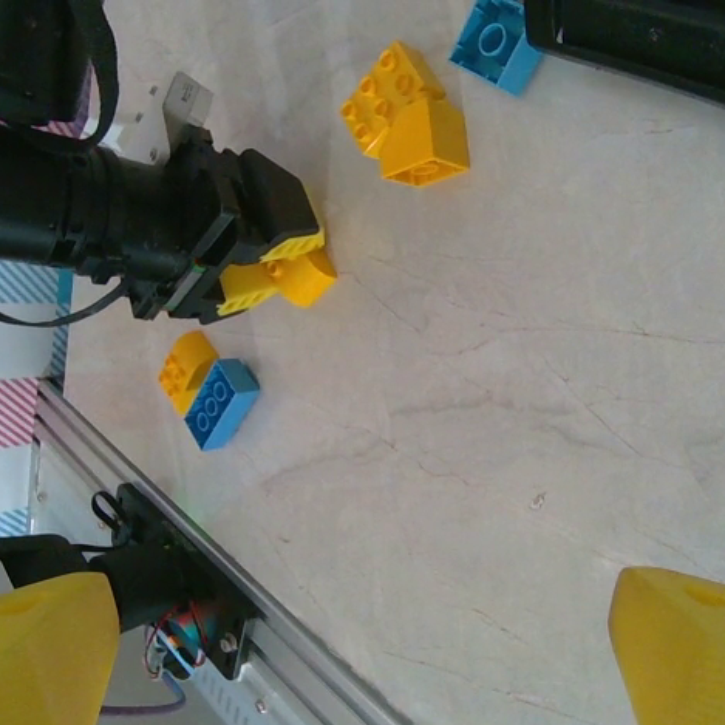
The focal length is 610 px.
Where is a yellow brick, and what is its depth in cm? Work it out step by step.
Location: (401, 78)
Opposite edges: (349, 132), (426, 62)
Span in pixels = √((426 - 349)² + (132 - 62)²) = 104 px
Real span ≈ 5.1 cm
Depth = focal length · real span / span in pixels = 610 · 5.1 / 104 = 29.9 cm
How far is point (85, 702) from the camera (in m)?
0.084
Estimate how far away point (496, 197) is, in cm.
28.9
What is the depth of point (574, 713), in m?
0.282
